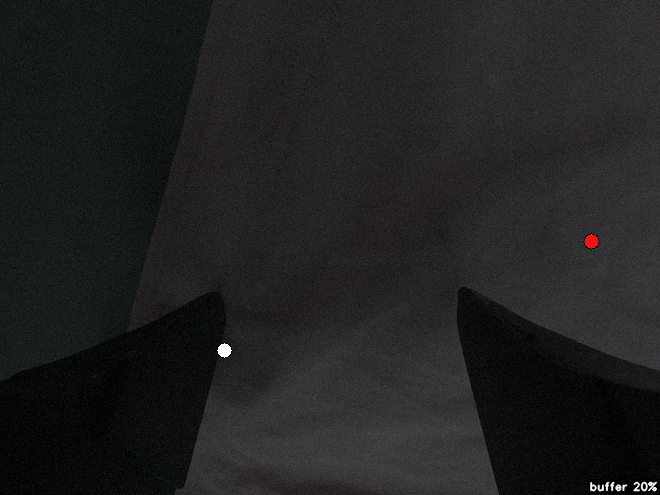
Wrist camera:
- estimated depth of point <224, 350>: 6.3 inches
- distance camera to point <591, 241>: 5.9 inches
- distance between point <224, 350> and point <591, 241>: 5.8 inches
